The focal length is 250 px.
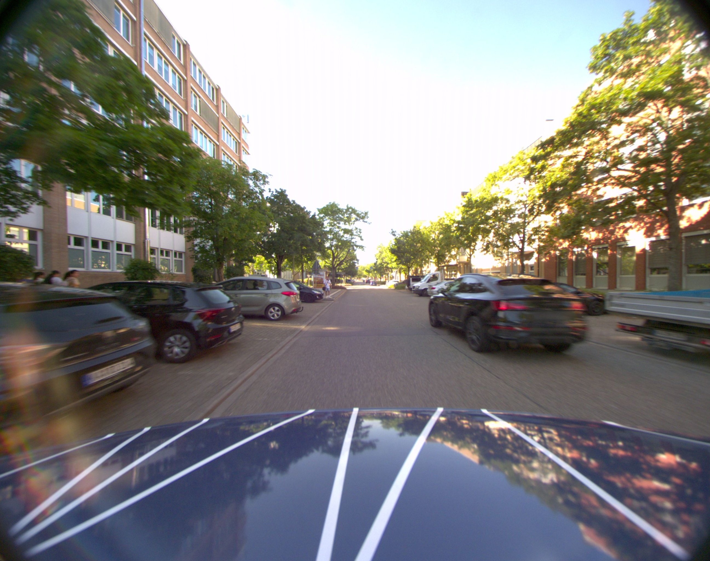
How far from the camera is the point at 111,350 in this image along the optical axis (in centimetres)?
269

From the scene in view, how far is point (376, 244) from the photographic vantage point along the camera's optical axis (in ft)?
251

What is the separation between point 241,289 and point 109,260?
15498mm

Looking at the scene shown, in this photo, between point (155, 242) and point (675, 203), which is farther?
point (155, 242)

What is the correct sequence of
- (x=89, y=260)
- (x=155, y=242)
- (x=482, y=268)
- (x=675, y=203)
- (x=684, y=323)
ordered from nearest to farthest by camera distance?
(x=684, y=323), (x=675, y=203), (x=89, y=260), (x=155, y=242), (x=482, y=268)

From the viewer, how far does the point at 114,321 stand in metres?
3.01

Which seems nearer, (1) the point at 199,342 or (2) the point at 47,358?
(2) the point at 47,358

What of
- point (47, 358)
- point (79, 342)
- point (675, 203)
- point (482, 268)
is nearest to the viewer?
point (47, 358)

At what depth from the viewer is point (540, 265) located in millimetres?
24896

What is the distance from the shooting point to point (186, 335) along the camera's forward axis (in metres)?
4.31

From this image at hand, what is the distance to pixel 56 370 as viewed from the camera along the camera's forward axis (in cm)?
219

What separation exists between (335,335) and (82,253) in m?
18.8

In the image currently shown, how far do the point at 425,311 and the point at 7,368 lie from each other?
11704mm

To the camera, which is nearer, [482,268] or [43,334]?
[43,334]

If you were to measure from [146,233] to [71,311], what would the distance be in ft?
71.2

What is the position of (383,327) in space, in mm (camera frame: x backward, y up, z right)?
(-8319, -1473, 910)

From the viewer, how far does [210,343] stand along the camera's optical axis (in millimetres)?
4478

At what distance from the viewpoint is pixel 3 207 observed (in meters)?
7.55

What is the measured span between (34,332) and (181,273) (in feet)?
86.1

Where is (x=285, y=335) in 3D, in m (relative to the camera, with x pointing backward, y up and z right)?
(-7.44, -1.57, -2.12)

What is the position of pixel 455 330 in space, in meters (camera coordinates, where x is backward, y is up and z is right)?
(-7.83, -1.48, 3.12)

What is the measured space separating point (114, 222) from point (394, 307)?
66.3ft

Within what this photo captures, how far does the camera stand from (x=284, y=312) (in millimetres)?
9755
